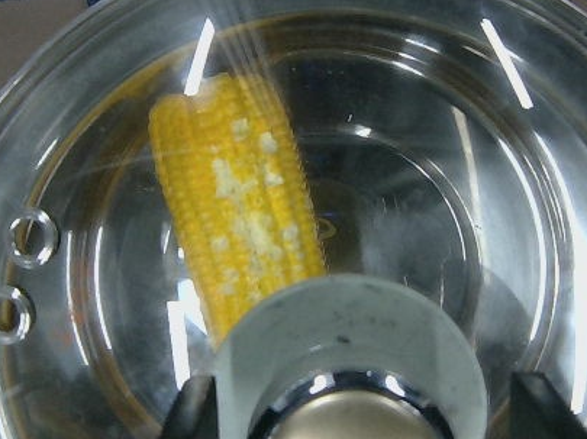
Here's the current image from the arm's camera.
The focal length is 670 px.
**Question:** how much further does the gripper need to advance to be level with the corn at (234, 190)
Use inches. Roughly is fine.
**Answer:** ~3 in

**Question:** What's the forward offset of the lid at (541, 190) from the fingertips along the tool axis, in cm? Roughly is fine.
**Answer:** ~8 cm

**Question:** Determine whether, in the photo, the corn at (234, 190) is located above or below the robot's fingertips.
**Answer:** Above

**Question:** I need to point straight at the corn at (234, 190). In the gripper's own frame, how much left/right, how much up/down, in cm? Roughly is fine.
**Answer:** Left 4 cm and up 4 cm

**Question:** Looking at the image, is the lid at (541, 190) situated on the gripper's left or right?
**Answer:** Right

